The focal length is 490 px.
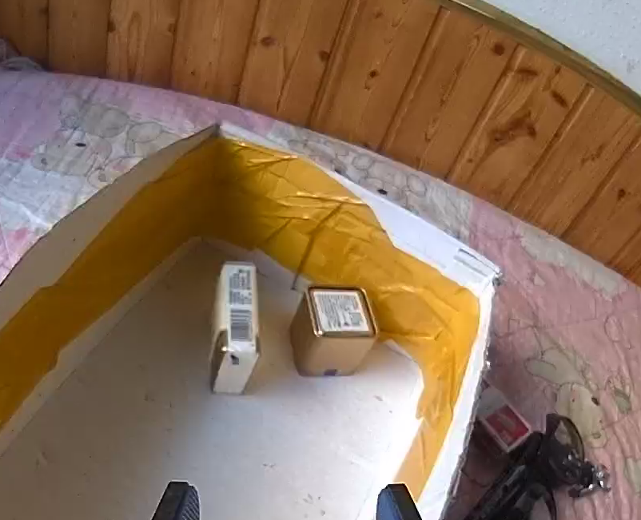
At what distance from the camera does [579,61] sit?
46.9 centimetres

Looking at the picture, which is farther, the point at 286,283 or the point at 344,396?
the point at 286,283

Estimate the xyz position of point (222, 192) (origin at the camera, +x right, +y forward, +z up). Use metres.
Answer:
(-0.074, 0.374, 0.053)

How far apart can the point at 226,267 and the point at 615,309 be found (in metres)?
0.504

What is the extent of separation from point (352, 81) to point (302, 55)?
2.50 inches

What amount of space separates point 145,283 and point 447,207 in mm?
359

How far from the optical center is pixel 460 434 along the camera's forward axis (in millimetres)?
216

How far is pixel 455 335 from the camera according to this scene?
337mm

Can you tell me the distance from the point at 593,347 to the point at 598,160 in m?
0.231

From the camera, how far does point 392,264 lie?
0.350 metres

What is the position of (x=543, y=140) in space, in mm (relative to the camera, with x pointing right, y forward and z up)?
(266, 543, 155)

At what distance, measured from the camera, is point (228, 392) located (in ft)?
1.054

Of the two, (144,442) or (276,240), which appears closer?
(144,442)

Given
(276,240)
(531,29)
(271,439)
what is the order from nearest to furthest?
(271,439)
(276,240)
(531,29)

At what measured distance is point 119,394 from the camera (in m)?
0.298

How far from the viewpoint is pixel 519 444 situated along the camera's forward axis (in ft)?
1.107

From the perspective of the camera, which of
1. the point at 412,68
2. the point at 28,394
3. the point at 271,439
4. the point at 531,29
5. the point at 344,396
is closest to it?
the point at 28,394

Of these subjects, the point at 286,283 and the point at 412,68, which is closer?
the point at 286,283

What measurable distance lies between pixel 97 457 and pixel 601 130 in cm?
60.7

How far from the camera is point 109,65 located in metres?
0.565

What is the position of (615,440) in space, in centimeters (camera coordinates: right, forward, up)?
(29.8, 40.4, -16.1)

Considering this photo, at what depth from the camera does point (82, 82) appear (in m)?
0.527

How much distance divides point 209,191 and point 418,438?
0.236 meters
